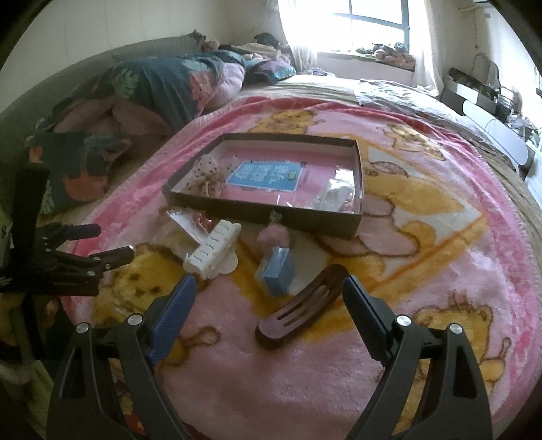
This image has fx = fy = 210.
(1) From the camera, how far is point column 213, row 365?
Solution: 6.1 inches.
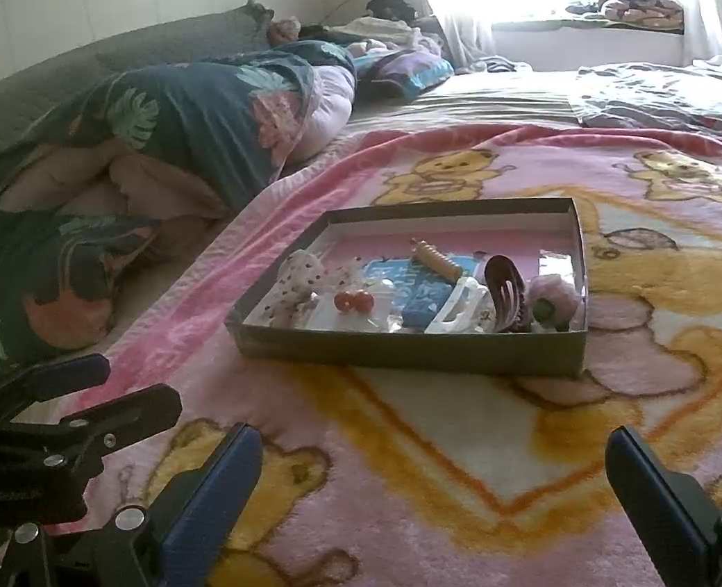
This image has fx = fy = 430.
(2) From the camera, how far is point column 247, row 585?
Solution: 7.8 inches.
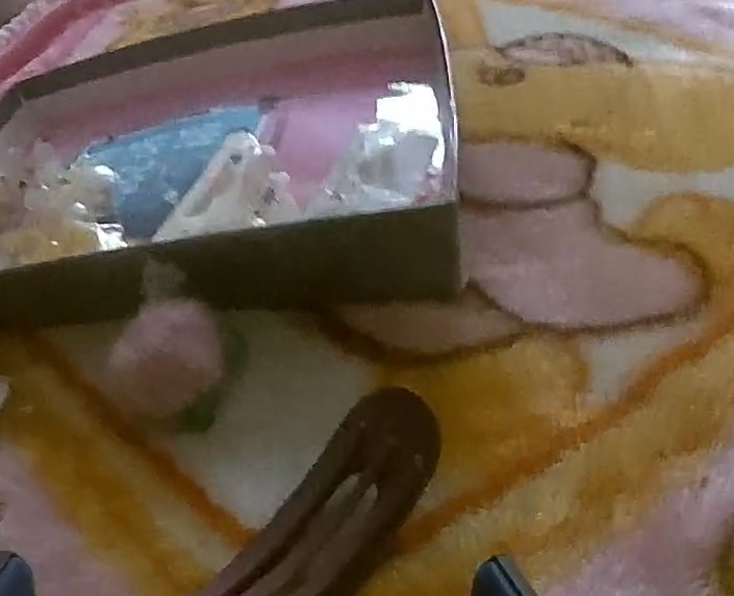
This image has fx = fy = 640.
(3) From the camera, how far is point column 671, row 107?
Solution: 11.9 inches.
